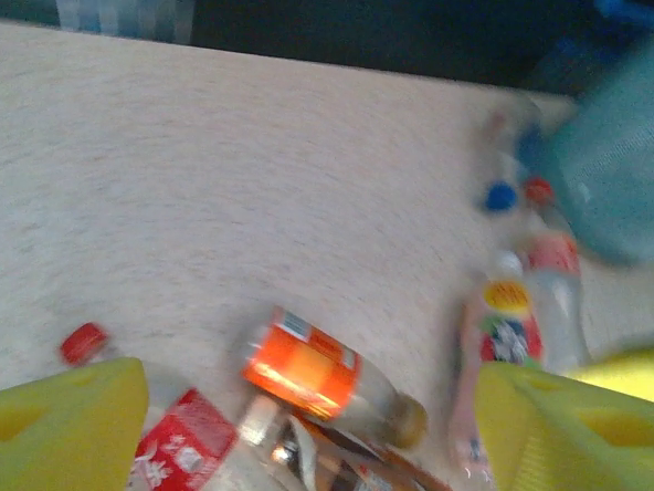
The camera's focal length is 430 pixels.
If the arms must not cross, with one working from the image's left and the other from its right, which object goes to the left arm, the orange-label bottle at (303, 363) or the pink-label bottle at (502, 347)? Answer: the orange-label bottle
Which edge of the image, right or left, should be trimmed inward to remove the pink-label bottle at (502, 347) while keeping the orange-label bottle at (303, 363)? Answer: right
